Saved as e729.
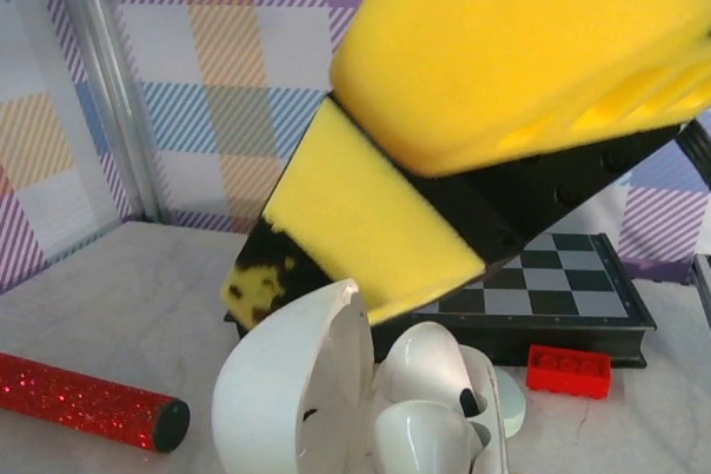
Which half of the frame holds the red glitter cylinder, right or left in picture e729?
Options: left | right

left

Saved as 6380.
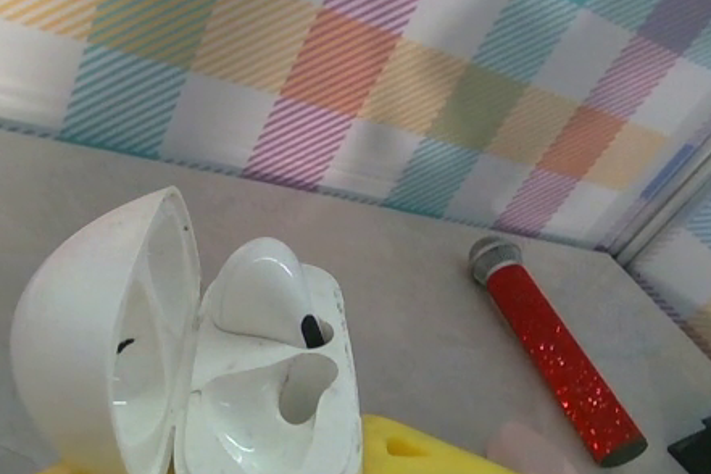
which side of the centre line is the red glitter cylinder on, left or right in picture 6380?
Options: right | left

right

